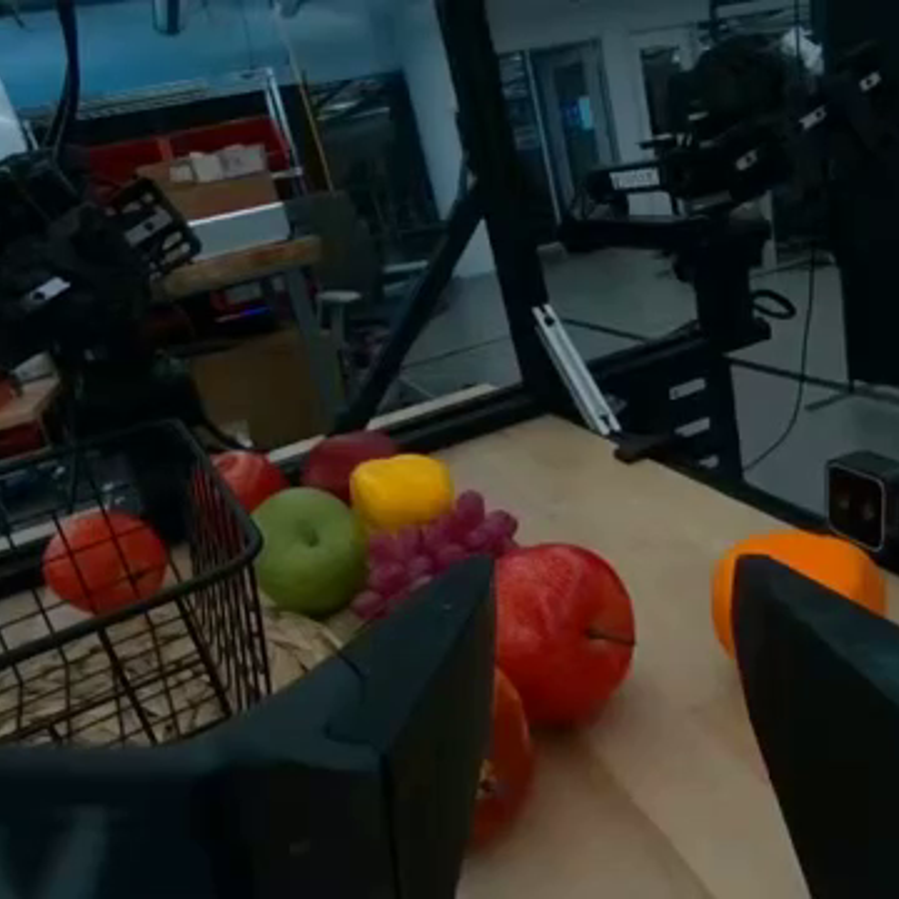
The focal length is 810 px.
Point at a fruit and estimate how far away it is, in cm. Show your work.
Location: (563, 633)
Edge pixels: (562, 544), (568, 724)
Size in the image = √((568 - 562)² + (724 - 544)²) = 180 px
Physical size ≈ 8.1 cm
Distance = focal length × physical size / size in the image = 810 × 8.1 / 180 = 36.5 cm
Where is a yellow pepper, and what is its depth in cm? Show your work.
Location: (403, 490)
Edge pixels: (352, 501), (450, 482)
Size in the image = √((450 - 352)² + (501 - 482)²) = 100 px
Physical size ≈ 6.8 cm
Distance = focal length × physical size / size in the image = 810 × 6.8 / 100 = 55.1 cm
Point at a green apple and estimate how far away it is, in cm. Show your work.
Location: (313, 553)
Edge pixels: (309, 488), (309, 615)
Size in the image = 615 - 488 = 127 px
Physical size ≈ 8.2 cm
Distance = focal length × physical size / size in the image = 810 × 8.2 / 127 = 52.3 cm
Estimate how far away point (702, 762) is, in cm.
35.7
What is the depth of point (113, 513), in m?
0.59
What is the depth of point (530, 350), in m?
0.82
